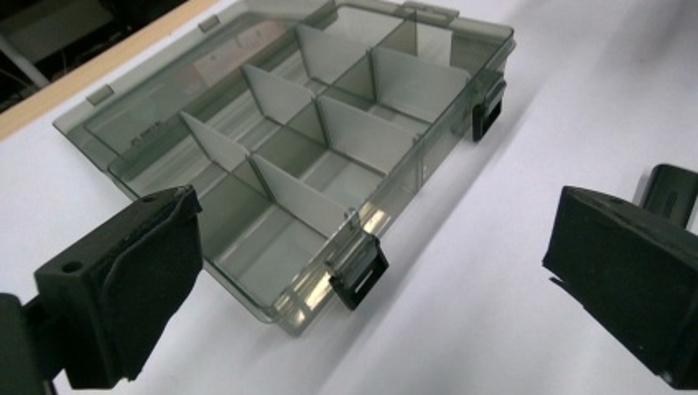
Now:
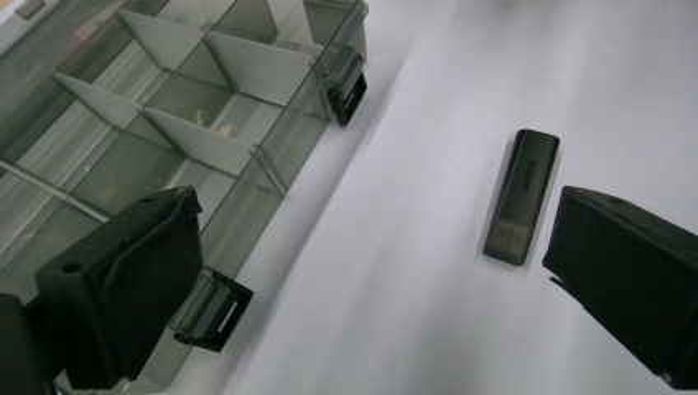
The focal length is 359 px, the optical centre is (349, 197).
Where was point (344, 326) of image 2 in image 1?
[471, 312]
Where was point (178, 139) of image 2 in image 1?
[335, 129]
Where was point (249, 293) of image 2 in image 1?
[385, 264]
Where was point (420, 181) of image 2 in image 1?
[549, 198]
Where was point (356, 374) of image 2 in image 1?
[481, 356]
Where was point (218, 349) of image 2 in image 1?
[353, 307]
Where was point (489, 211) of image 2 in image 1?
hidden
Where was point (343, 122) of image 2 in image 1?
[477, 138]
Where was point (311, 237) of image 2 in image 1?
[441, 230]
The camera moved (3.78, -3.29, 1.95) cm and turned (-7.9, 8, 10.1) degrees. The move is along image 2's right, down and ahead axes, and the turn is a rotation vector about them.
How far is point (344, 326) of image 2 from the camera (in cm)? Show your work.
Same point in image 1: (471, 312)
Lens distortion: small
Without the rotation = (471, 312) rotated by (7.9, -8, -10.1) degrees = (427, 239)
Disparity in y = 239 − 326 = -87 px
Pixels from centre = 239 − 197 = 42 px
Depth = (focal length × move down − pixels from centre × move ahead) / disparity = (359 × (-3.29) − 42 × 1.95) / (-87) = (-1181.11 − 81.9) / (-87) = -1263.01 / (-87) = 14.5 cm
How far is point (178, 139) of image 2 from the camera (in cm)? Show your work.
Same point in image 1: (335, 129)
Lens distortion: small
Without the rotation = (335, 129) rotated by (7.9, -8, -10.1) degrees = (266, 83)
Disparity in x = 266 − 178 = 88 px
Pixels from centre = 266 − 349 = -83 px
Depth = (focal length × move right − pixels from centre × move ahead) / disparity = (359 × 3.78 − (-83) × 1.95) / 88 = (1357.02 − (-161.85)) / 88 = 1518.87 / 88 = 17.3 cm
